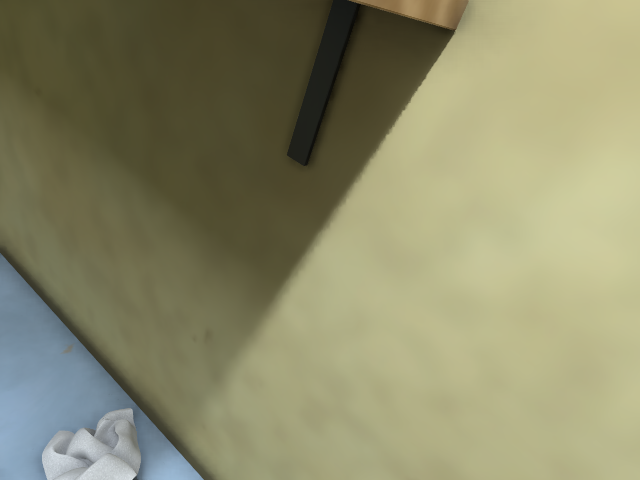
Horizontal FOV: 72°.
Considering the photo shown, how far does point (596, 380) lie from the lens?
0.913 ft

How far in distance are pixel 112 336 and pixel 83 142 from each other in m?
0.285

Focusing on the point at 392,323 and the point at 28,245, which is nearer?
the point at 392,323

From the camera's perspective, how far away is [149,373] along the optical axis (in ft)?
2.034

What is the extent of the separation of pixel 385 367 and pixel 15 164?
655 mm

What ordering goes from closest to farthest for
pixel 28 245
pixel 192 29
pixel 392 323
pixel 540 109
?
pixel 540 109, pixel 392 323, pixel 192 29, pixel 28 245

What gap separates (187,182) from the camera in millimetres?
457

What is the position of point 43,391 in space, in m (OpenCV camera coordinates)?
(-0.390, 0.214, 0.621)

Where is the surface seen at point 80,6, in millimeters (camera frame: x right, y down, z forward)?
(-261, -254, 480)

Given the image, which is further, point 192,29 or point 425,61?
point 192,29

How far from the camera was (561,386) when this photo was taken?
0.958 ft

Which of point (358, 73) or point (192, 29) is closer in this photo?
point (358, 73)

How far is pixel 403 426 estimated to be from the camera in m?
0.380

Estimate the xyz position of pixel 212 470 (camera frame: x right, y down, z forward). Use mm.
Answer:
(-145, 310, 592)

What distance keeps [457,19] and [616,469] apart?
0.303 metres

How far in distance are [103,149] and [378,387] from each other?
419 mm

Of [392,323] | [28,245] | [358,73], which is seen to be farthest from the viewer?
[28,245]

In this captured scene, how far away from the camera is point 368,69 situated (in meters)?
0.309

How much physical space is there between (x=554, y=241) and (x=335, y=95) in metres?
0.182

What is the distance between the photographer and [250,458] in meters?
0.531

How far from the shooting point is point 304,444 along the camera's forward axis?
1.524 feet

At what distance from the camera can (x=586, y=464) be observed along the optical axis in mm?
297

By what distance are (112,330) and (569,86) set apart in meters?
0.640
